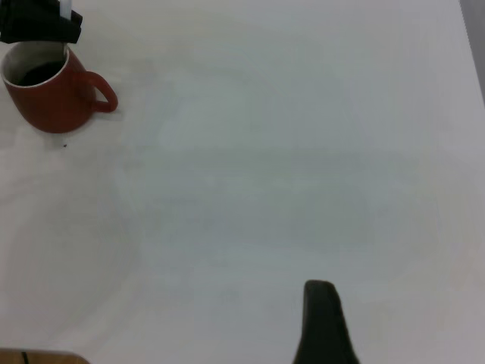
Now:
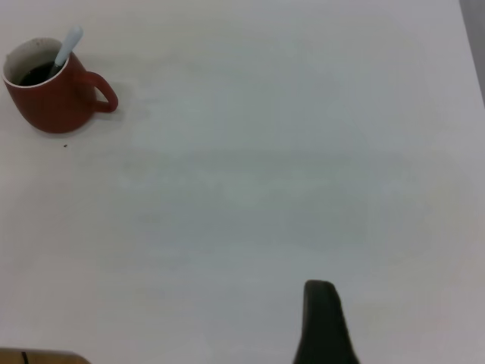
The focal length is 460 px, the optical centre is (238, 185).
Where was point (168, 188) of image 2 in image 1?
[168, 188]
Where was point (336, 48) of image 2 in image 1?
[336, 47]
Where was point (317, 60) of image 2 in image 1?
[318, 59]
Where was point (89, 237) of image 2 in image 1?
[89, 237]
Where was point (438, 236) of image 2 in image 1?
[439, 236]
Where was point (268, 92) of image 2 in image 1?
[268, 92]
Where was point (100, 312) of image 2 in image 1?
[100, 313]
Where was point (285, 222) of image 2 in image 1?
[285, 222]
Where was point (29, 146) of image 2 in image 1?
[28, 146]
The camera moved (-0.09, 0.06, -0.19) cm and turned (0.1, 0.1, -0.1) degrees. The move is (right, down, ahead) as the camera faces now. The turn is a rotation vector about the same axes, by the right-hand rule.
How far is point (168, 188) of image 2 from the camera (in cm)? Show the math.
In image 1: (168, 188)
Lens distortion: small
Without the rotation = (168, 188) rotated by (-0.1, -0.1, 0.1) degrees = (167, 189)
Disparity in x = 167 − 168 = -1 px, too small to triangulate
Depth ≈ 53.4 cm
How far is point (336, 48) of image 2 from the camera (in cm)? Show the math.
In image 1: (336, 47)
Lens distortion: small
Without the rotation = (336, 47) rotated by (-0.1, -0.1, 0.1) degrees = (335, 48)
Disparity in x = 335 − 336 = -1 px, too small to triangulate
Depth ≈ 63.3 cm
